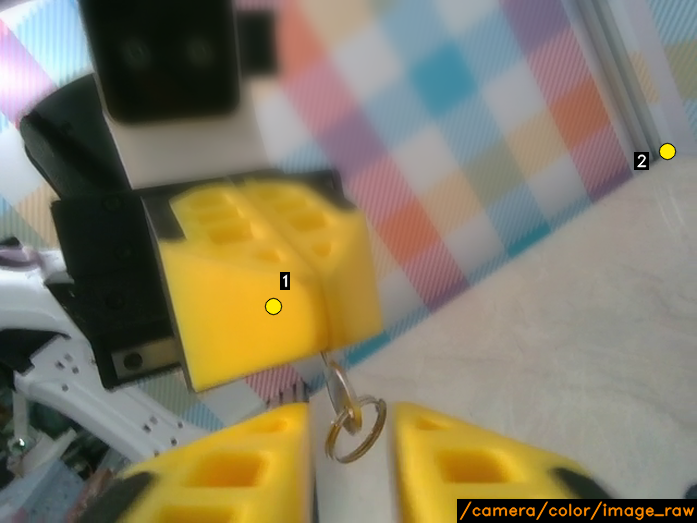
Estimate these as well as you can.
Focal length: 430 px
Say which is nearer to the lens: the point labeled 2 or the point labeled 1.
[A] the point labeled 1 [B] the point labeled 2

A

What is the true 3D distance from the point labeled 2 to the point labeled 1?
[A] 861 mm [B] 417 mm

A

